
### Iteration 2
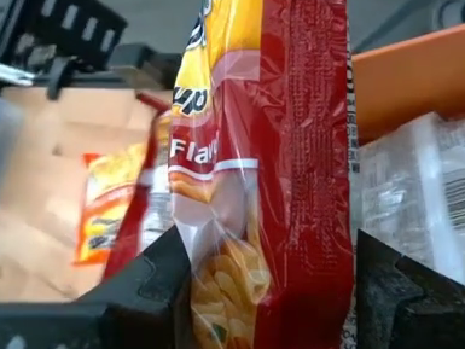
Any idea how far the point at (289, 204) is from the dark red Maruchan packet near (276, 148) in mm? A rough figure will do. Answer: Roughly 11 mm.
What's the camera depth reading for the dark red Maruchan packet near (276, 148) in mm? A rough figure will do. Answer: The camera is 72 mm from the dark red Maruchan packet near (276, 148).
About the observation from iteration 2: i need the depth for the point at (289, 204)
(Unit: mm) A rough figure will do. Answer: Looks like 70 mm.

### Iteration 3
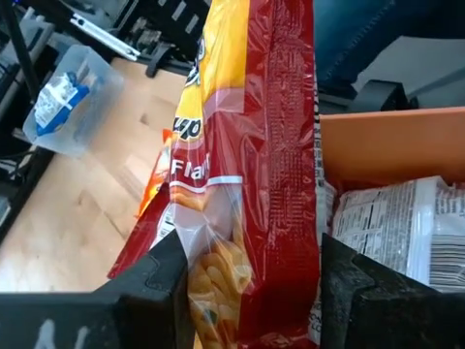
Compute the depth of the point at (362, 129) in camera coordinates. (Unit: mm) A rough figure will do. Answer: About 188 mm from the camera.
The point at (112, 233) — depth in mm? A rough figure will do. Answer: Around 413 mm.
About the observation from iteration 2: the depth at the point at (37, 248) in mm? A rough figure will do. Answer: The camera is 461 mm from the point at (37, 248).
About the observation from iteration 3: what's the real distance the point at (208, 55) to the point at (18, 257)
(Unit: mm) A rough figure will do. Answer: Around 654 mm, point to point.
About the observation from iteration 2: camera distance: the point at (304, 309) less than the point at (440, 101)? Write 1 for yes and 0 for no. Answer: 1
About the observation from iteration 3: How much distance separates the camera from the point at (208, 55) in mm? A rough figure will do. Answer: Looks like 83 mm.
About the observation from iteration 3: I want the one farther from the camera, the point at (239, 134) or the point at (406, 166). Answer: My answer is the point at (406, 166).
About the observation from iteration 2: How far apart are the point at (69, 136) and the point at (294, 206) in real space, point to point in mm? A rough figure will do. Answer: They're about 470 mm apart.
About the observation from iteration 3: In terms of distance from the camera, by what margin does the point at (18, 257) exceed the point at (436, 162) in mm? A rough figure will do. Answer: 379 mm.
